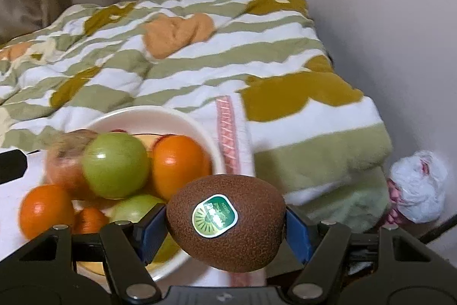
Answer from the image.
Input: To grasp the kiwi at pixel (225, 225), what opening width is needed? Use inches.
Output: Somewhere near 2.1 inches.
Input: Give the depth of the kiwi at pixel (225, 225) relative to the camera. Use inches.
Output: About 4.6 inches.
